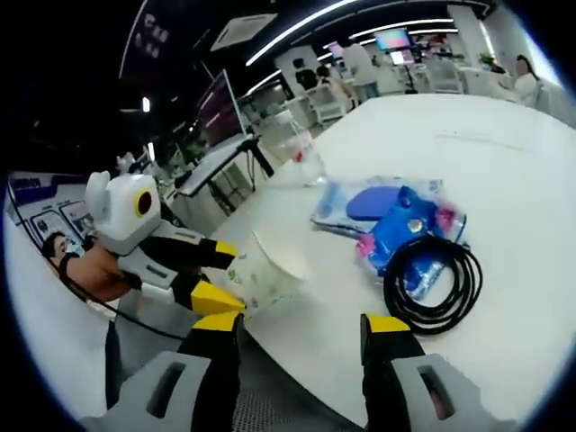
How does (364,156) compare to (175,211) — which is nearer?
(364,156)

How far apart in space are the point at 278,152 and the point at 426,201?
3.474 metres

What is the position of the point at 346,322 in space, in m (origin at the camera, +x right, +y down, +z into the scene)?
(0.055, 0.111, 0.188)

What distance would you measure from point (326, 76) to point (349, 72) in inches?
23.30

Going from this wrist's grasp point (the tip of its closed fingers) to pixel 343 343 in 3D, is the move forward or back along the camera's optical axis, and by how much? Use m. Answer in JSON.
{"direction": "forward", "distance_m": 0.044}

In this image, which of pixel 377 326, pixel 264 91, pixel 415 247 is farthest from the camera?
pixel 264 91

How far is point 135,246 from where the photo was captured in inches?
5.45

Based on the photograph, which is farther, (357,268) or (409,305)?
(357,268)

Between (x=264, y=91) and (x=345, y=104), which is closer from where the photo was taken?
(x=345, y=104)

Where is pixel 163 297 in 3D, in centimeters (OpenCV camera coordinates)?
(-11.5, 6.3, 12.4)

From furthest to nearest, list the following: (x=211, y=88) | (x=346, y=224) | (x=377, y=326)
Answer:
(x=211, y=88) > (x=346, y=224) > (x=377, y=326)

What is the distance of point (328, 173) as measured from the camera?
0.444 m

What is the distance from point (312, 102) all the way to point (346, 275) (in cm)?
278.0

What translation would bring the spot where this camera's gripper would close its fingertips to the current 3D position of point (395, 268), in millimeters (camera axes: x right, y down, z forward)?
(90, -9, 46)

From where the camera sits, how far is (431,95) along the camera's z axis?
600 mm

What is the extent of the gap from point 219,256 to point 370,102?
3.568 ft

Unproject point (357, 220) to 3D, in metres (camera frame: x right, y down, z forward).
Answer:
(0.093, -0.005, 0.282)

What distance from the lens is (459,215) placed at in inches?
6.70

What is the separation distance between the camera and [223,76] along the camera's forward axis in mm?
406

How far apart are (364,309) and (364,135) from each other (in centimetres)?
51.5

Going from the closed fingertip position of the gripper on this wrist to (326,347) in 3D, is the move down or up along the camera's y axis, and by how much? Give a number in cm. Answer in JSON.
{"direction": "down", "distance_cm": 8.1}

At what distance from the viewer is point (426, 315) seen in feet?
0.444

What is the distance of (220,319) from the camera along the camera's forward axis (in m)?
0.089

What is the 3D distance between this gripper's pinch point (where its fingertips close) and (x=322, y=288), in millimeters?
114

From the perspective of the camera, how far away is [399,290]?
0.162 m

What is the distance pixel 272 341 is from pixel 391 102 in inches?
40.60

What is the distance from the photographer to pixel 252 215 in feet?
1.533
